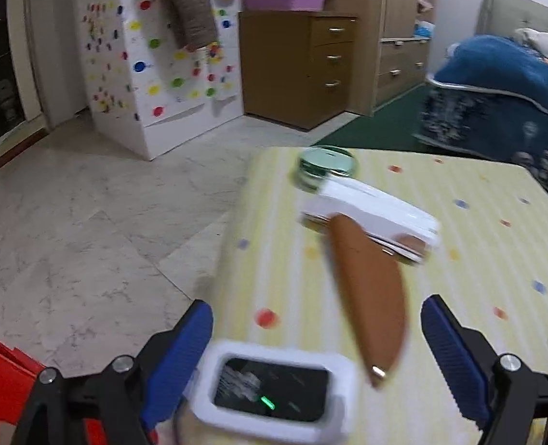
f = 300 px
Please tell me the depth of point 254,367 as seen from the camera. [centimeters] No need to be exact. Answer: 17 centimeters.
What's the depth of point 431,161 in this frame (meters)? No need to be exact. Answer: 0.38 meters.
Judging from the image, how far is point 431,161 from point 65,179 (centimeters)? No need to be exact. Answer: 164 centimeters.
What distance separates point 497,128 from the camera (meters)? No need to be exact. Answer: 0.45 meters.
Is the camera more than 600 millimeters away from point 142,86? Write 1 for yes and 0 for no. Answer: 1
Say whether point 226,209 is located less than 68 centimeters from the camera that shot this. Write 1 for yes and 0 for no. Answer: 0
